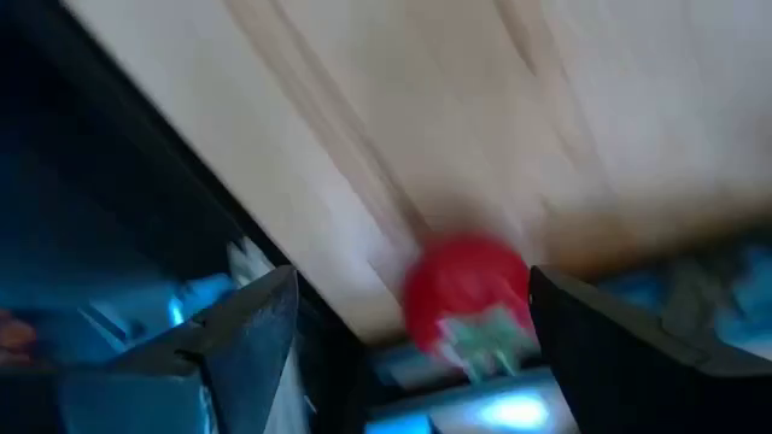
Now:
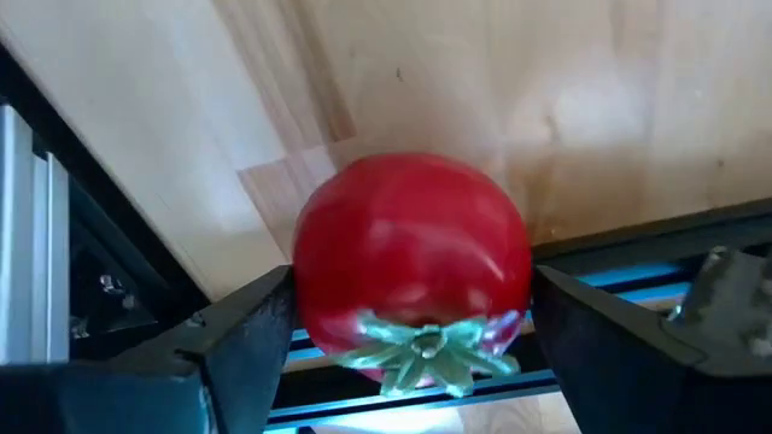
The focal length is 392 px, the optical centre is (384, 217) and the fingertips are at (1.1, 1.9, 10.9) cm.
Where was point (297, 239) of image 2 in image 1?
[403, 293]
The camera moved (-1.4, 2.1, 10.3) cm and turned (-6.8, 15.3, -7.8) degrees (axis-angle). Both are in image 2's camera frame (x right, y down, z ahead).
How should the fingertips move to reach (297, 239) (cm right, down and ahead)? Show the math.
Match in image 1: (403, 293)
Lens distortion: too large to triangulate
Depth by eye: about 10.2 cm
Right of the camera = (x - centre x) * depth / focal length = (297 - 384) * 10.2 / 392 = -2.3 cm
Down from the camera = (y - centre y) * depth / focal length = (239 - 217) * 10.2 / 392 = 0.6 cm
Offset = (right, down, depth) - fingertips = (-2.3, 0.6, 10.2) - (1.1, 1.9, 10.9) = (-3.4, -1.3, -0.7) cm
Would the fingertips close on that exact spot? maybe
